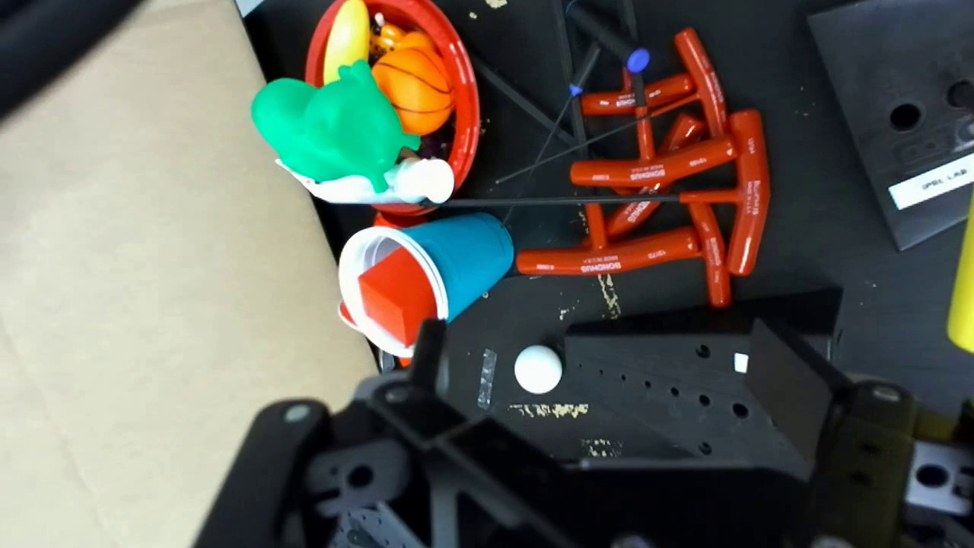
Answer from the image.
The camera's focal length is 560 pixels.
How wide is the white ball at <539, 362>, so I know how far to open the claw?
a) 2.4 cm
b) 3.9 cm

b)

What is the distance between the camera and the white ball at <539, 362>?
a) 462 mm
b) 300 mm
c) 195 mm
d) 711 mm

a)

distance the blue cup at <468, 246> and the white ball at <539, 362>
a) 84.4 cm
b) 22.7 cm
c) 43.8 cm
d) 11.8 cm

d)

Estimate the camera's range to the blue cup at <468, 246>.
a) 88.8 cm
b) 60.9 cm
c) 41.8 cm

c)

